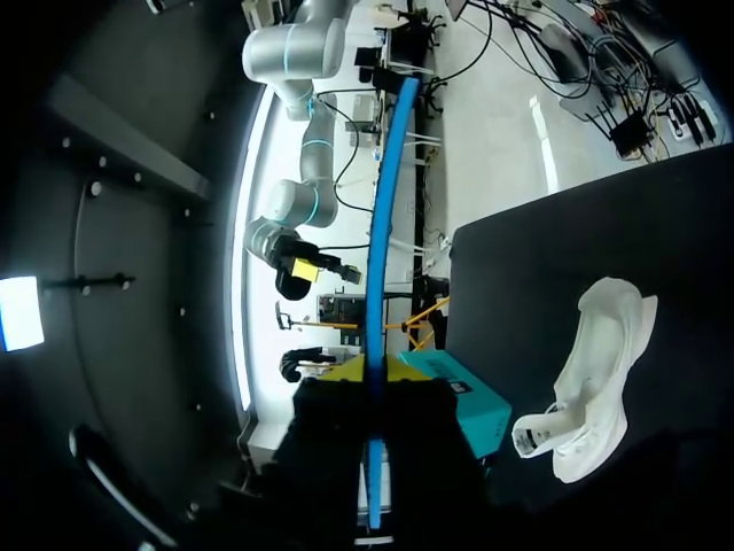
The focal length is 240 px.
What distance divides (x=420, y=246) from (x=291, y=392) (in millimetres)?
2931

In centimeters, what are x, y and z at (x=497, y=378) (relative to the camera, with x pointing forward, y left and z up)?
(45.5, -28.2, -24.5)

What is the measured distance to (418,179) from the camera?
10.920 feet

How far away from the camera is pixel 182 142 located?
83.63 inches

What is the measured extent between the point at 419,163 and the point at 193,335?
13.589 feet

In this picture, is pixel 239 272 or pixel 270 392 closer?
pixel 239 272

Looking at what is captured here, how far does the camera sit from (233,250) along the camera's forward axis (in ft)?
8.767

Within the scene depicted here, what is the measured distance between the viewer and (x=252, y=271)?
306.6cm

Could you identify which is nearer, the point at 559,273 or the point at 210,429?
the point at 559,273

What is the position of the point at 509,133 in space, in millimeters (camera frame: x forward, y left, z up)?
(1351, -1004, 996)

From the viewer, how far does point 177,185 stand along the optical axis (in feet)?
6.051

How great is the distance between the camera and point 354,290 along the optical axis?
10.364 ft

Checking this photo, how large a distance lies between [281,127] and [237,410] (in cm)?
443.5

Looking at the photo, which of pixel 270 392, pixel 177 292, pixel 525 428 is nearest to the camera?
pixel 525 428

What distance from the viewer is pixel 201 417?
2474 millimetres

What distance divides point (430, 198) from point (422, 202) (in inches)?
10.55

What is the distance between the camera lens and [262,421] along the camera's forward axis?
3.233 meters

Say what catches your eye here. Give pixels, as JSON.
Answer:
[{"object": "insole", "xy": [384, 263]}]
